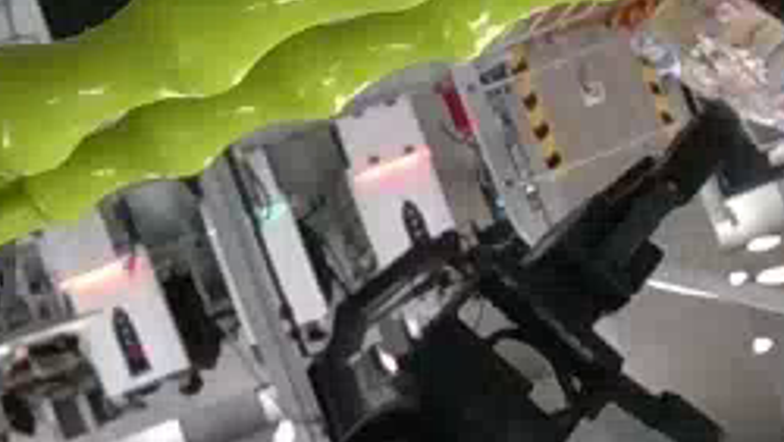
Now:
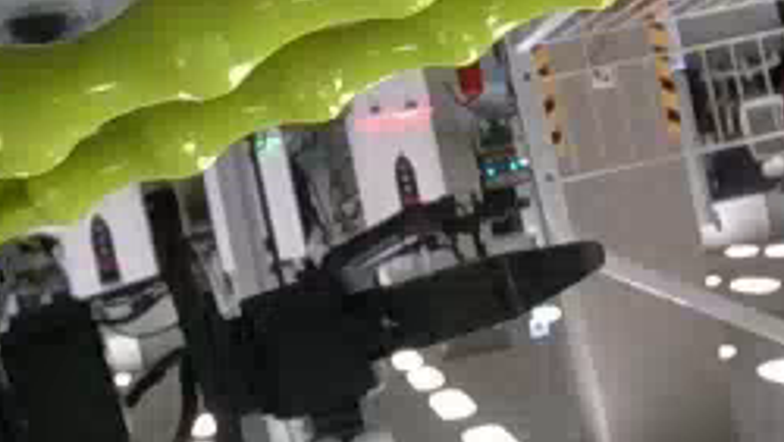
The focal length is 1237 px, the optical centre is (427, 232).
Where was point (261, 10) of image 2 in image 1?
moved
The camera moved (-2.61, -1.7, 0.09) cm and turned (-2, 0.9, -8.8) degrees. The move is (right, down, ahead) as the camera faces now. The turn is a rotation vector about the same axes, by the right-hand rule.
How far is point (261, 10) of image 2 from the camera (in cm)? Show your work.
In image 1: it moved, so can't triangulate
Estimated depth ≈ 14.0 cm
